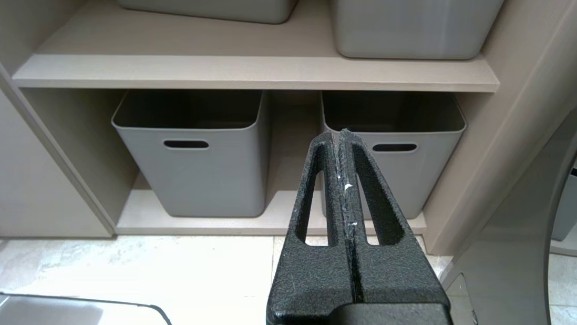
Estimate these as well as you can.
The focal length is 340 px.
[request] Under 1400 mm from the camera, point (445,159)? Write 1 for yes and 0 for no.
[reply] 1
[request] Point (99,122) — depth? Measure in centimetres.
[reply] Around 70.9 cm.
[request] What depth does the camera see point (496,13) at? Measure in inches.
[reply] About 17.7 in.
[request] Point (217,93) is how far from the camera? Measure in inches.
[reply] Roughly 33.7 in from the viewpoint.
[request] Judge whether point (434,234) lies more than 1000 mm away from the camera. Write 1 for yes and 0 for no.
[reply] 0
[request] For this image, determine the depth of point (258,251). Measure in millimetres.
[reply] Maybe 792 mm.
